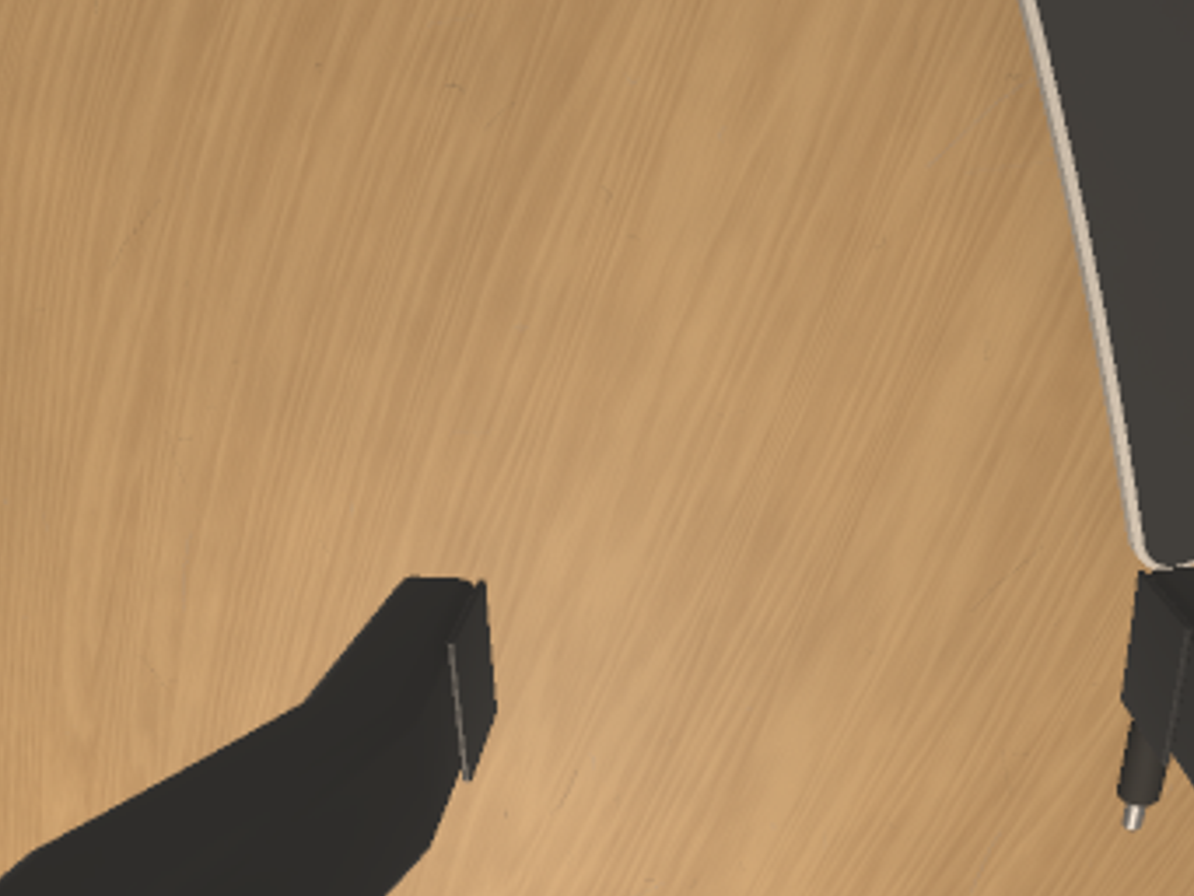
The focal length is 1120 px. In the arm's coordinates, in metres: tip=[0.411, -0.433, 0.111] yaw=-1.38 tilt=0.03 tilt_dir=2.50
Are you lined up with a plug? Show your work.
Plug: pixel (1139, 778)
Going straight down, the gripper lands at: (788, 376)
Gap right in the image ≈ 0.089 m
Gap up in the image ≈ -0.103 m
Image right, in the arm's axes = (cos(yaw), sin(yaw)) = (cos(-1.38), sin(-1.38)) = (0.190, -0.982)
Image up, in the arm's axes = (-sin(yaw), cos(yaw)) = (0.982, 0.190)
Move = gap right * image right + gap up * image up = 0.089 * (0.190, -0.982) + (-0.103) * (0.982, 0.190) = (-0.084, -0.107) m
Goal = tip + move = (0.411, -0.433) + (-0.084, -0.107) = (0.327, -0.540) m
Length of the move = sqrt((-0.084)^2 + (-0.107)^2) = 0.136 m
Lined up (within 0.02 m)? 0.136 >= 0.02, so no
